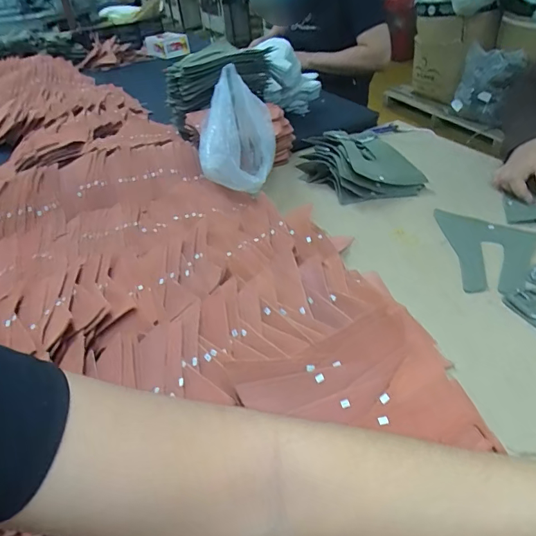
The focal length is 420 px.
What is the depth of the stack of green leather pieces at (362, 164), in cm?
77.1
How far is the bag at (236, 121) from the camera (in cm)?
75.2
